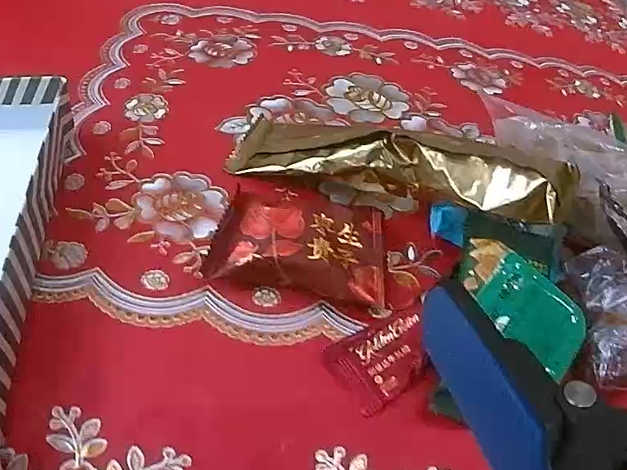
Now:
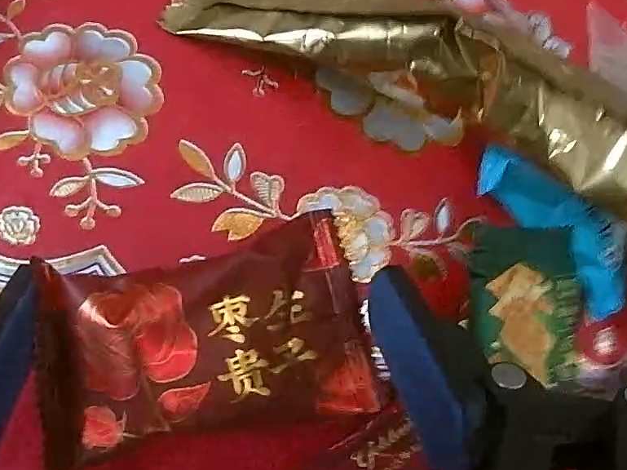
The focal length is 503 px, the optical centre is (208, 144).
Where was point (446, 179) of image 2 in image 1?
[409, 231]
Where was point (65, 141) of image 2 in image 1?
[177, 235]
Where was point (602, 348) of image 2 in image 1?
hidden
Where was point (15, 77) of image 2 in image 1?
[139, 203]
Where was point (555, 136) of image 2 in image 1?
[461, 183]
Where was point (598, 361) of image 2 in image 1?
hidden
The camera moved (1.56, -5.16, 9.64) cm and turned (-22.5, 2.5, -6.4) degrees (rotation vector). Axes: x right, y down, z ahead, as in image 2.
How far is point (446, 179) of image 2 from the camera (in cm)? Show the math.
Same point in image 1: (409, 231)
Lens distortion: too large to triangulate
Depth by eye ≈ 14.7 cm
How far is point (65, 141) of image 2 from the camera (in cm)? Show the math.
Same point in image 1: (177, 235)
Lens distortion: small
With the camera's turn undone = (177, 235) rotated by (22.5, -2.5, 6.4) degrees = (155, 30)
Parallax in y = 30 - 141 = -111 px
Pixels from centre = 30 - 144 = -114 px
Depth = (focal length * move down - pixels from centre * move ahead) / parallax = (503 * (-5.16) - (-114) * 9.64) / (-111) = (-2595.48 - (-1098.96)) / (-111) = -1496.52 / (-111) = 13.5 cm
